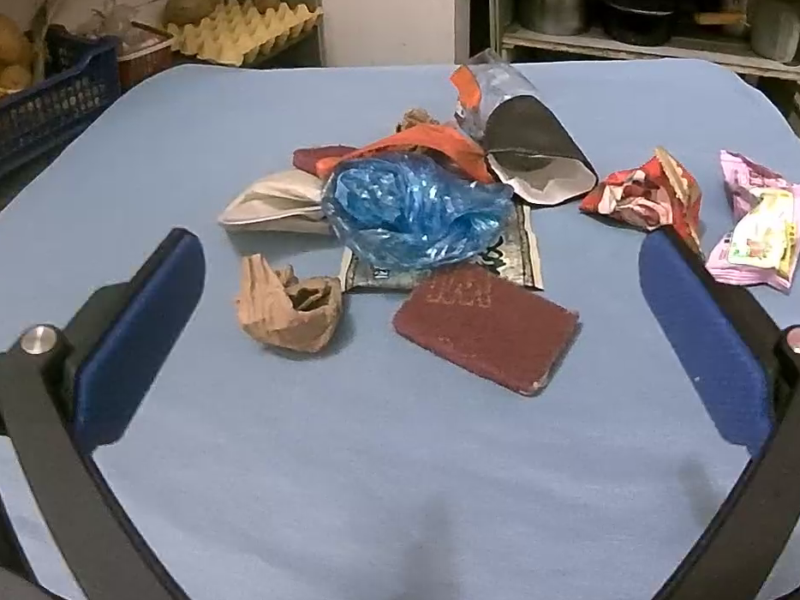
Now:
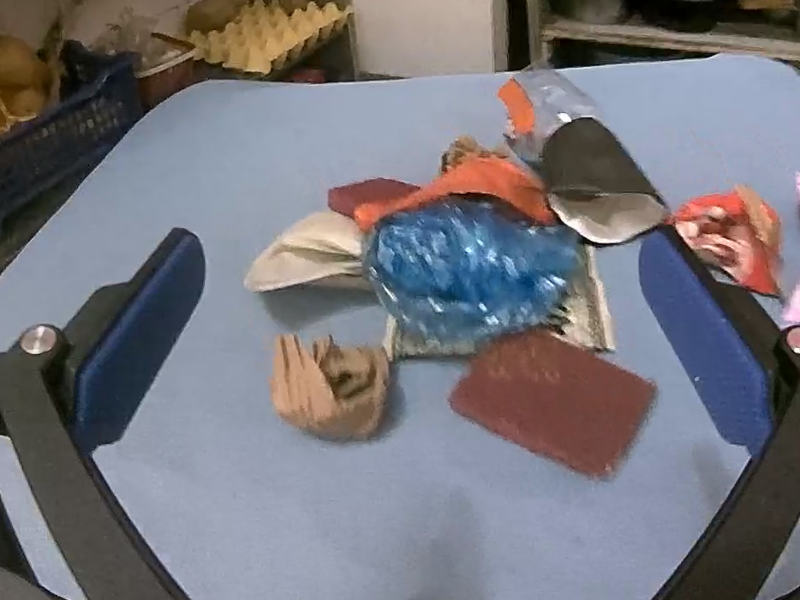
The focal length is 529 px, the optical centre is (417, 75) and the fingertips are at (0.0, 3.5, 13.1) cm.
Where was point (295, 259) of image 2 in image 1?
[264, 206]
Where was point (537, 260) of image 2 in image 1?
[473, 204]
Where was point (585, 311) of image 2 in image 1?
[517, 255]
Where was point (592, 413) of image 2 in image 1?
[520, 336]
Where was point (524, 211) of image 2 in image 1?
[466, 169]
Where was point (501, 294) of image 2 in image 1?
[441, 229]
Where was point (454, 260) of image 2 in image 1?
[400, 197]
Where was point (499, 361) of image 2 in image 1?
[438, 289]
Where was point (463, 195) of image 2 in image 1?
[412, 147]
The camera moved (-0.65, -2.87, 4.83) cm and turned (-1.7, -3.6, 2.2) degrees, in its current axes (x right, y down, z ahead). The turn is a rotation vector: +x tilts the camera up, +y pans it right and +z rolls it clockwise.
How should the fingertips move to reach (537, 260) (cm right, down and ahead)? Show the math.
In image 1: (473, 204)
Lens distortion: too large to triangulate
Depth ≈ 25.0 cm
Right of the camera ≈ 6.0 cm
Down from the camera ≈ 9.3 cm
Offset = (right, down, depth) − fingertips = (6.0, 9.3, 25.0) − (0.0, 3.5, 13.1) = (6.0, 5.8, 11.9) cm
Between the fingers? no
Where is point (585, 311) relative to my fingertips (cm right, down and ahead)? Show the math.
In image 1: (517, 255)
Lens distortion: too large to triangulate
Depth ≈ 24.9 cm
Right of the camera ≈ 8.8 cm
Down from the camera ≈ 12.5 cm
Offset = (right, down, depth) − fingertips = (8.8, 12.5, 24.9) − (0.0, 3.5, 13.1) = (8.8, 9.0, 11.8) cm
Between the fingers? no
